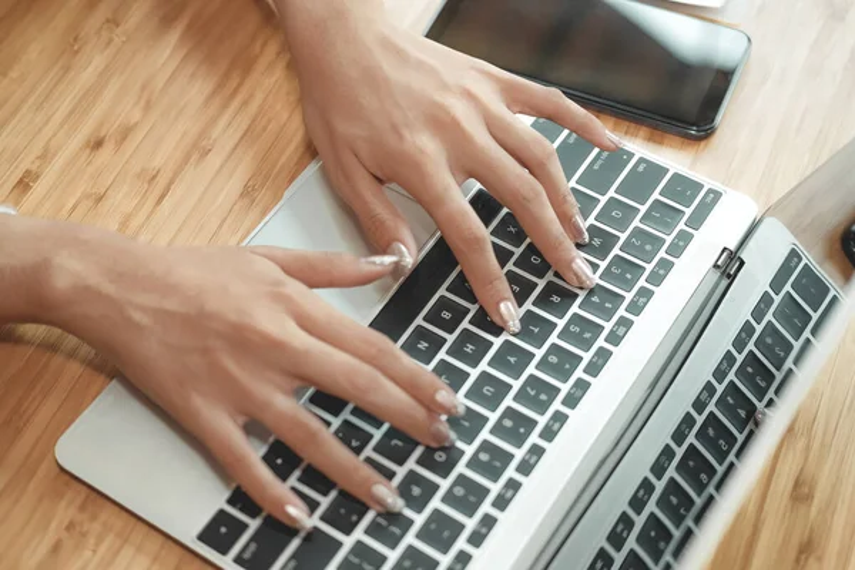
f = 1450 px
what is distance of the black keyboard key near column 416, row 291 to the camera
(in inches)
Somewhere near 28.0 in.
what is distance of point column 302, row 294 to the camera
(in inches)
Somewhere near 26.9 in.
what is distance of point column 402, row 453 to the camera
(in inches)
Somewhere near 26.0 in.
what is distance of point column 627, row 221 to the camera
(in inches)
Somewhere near 28.8 in.
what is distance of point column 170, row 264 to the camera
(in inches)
Somewhere near 27.2 in.
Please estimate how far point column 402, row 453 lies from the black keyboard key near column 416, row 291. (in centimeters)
That's roughly 9.0 cm.
